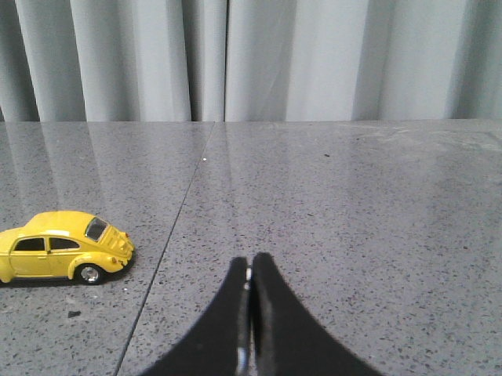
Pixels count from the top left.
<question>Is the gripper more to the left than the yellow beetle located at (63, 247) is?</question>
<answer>No.</answer>
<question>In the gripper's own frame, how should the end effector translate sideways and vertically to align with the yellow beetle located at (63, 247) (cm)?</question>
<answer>12.9 left, then 6.4 down</answer>
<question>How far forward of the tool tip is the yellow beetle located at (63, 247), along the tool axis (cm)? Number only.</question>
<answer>13.1</answer>
